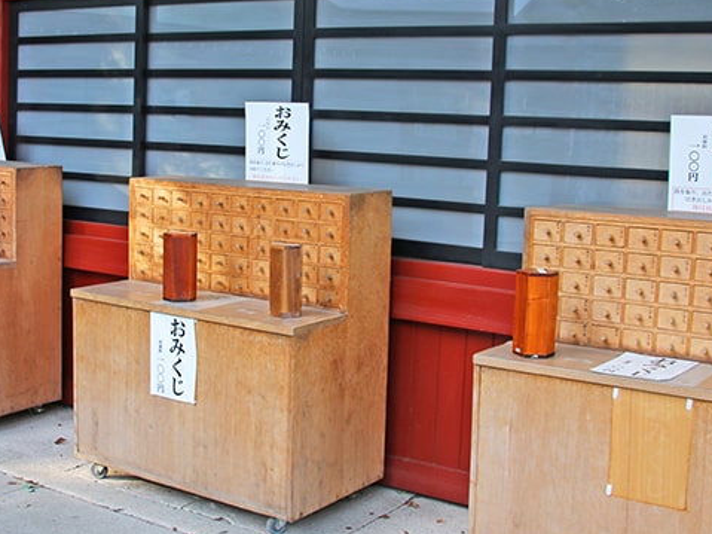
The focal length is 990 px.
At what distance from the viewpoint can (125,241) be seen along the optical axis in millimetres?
5785

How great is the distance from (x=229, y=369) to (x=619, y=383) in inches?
66.1

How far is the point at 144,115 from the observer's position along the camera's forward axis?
5796 mm

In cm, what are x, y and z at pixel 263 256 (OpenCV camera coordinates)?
(-44, -5, 469)

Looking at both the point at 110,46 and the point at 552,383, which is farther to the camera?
the point at 110,46

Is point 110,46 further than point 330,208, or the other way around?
point 110,46

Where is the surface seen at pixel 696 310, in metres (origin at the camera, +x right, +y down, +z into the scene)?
(1.27, 0.16, 3.80)

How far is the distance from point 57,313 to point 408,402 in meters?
2.34

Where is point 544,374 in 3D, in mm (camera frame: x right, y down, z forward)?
(679, 386, 3647)

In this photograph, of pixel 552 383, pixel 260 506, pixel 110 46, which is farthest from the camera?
pixel 110 46

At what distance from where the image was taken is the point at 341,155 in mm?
5067

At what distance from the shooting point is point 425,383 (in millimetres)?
4858

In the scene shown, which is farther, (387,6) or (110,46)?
(110,46)

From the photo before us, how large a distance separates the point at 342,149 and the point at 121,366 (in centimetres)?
156

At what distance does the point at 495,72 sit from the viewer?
4594mm

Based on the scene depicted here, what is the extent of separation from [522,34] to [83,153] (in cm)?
294

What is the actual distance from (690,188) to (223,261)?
7.07 feet

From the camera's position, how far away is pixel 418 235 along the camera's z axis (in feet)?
16.0

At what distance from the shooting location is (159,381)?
4545 millimetres

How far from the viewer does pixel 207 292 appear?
4.86 metres

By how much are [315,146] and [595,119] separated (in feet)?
4.77

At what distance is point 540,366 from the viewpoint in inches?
145

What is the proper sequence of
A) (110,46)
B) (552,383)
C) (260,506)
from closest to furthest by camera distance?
(552,383) → (260,506) → (110,46)
